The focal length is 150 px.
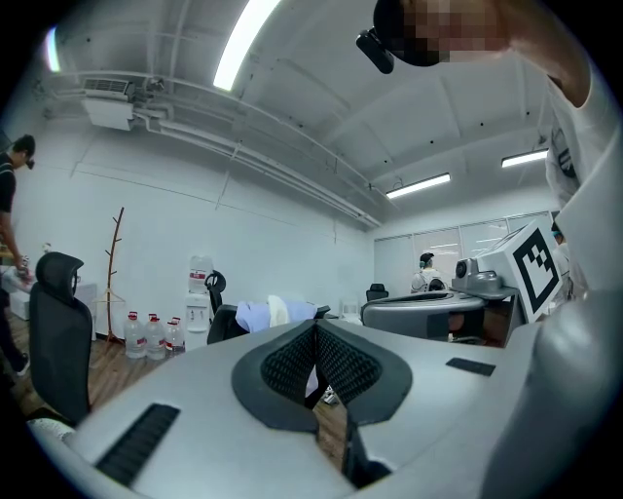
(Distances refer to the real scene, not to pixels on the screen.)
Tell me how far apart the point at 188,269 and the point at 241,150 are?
1.68m

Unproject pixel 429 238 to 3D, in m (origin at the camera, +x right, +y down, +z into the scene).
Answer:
(2.620, -0.216, 2.760)

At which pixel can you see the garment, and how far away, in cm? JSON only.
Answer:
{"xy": [265, 315], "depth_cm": 23.8}

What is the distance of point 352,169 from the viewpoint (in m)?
2.13

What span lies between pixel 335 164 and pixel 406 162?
1.44 m

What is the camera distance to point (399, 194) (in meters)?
2.38

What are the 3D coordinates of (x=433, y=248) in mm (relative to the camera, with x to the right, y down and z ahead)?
(2637, 1, 2658)

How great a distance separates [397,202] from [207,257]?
4.23 metres

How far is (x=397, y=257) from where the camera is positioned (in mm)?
3272

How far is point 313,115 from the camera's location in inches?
77.19

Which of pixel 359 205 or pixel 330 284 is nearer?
pixel 330 284

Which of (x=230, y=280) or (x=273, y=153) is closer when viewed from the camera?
(x=230, y=280)

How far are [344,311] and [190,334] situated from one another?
9.223 feet

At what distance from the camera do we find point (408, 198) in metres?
3.25

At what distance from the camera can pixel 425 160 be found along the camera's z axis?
2.10m

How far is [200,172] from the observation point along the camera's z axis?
1715mm

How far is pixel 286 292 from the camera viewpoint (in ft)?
7.82
